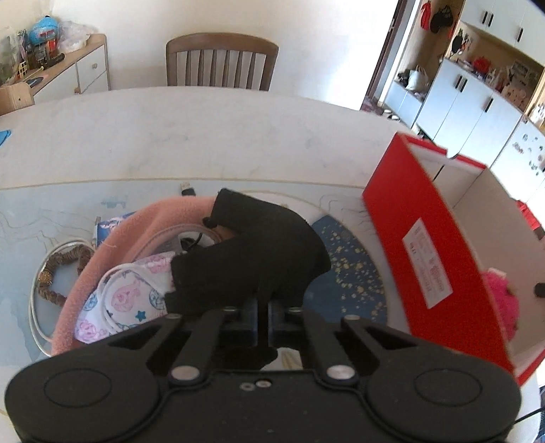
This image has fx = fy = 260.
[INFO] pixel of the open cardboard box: (429, 249)
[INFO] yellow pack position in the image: Yellow pack not visible.
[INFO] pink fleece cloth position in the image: (135, 231)
